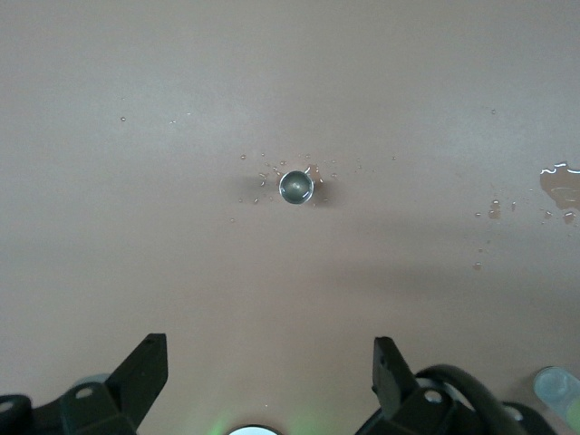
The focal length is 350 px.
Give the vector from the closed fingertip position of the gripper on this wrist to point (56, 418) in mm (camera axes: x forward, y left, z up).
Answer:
(-61, 60, 4)

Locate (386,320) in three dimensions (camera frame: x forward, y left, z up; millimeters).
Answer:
(649, -173, -183)

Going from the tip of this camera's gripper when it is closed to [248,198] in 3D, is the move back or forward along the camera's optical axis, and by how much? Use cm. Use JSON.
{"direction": "forward", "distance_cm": 45.2}

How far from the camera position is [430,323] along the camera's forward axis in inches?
25.49

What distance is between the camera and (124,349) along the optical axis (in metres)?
0.670

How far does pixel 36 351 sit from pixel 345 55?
31.08 inches

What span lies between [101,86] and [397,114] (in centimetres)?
50.3

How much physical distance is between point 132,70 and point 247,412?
662 millimetres

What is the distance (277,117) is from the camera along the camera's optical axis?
0.593 metres

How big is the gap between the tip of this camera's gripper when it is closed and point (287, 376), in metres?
0.559

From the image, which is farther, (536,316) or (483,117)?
(536,316)

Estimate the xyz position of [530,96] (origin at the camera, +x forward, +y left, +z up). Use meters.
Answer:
(0.578, -0.395, 0.208)

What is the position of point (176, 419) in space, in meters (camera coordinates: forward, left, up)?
(0.691, 0.231, -0.392)

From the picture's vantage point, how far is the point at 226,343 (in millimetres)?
663

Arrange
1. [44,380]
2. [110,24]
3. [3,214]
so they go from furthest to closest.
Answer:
[44,380]
[3,214]
[110,24]

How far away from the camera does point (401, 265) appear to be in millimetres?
631

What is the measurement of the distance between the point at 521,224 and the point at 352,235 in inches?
11.77

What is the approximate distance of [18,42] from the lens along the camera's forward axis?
58.1 centimetres

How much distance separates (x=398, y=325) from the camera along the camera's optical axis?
650mm

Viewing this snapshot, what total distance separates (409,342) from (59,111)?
2.450ft

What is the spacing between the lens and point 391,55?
0.572 meters

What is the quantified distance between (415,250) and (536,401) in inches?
15.15

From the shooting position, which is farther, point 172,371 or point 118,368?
point 172,371

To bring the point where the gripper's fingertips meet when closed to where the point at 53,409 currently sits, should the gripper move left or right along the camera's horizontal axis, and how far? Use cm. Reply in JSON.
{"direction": "left", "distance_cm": 6.5}

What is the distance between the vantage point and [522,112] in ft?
1.912

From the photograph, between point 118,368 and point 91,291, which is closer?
point 118,368

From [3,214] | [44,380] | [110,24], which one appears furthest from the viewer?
[44,380]
